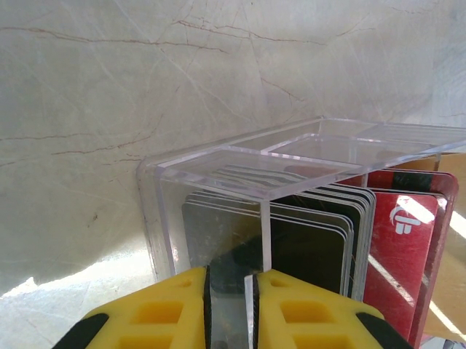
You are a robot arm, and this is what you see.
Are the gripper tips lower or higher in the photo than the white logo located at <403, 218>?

Lower

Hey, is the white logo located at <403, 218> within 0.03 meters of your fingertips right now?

No

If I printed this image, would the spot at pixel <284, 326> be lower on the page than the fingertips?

Yes

